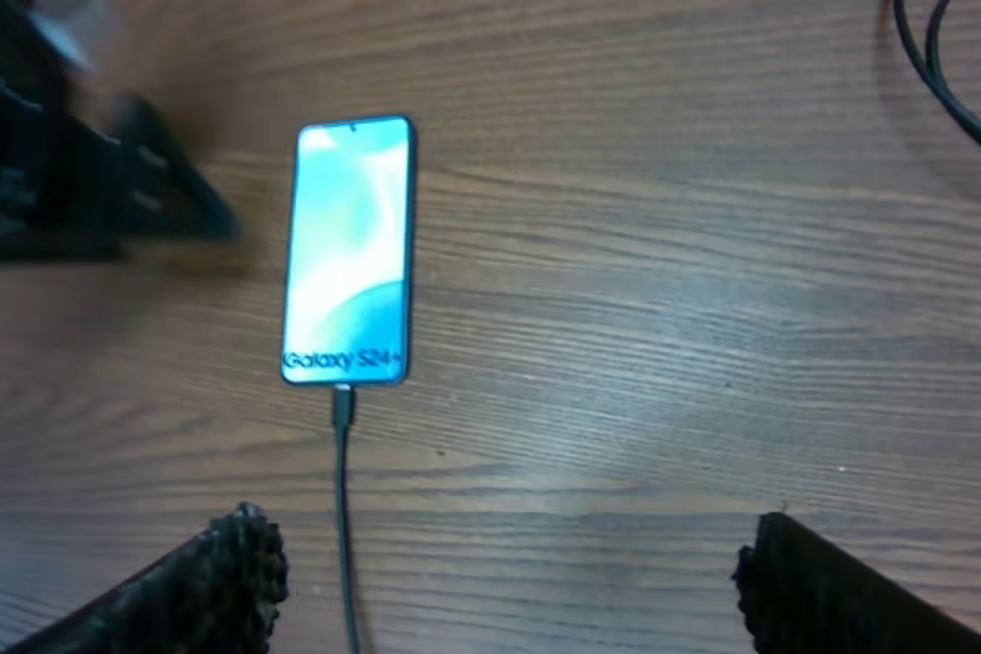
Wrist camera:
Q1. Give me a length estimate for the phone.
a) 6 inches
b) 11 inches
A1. a) 6 inches

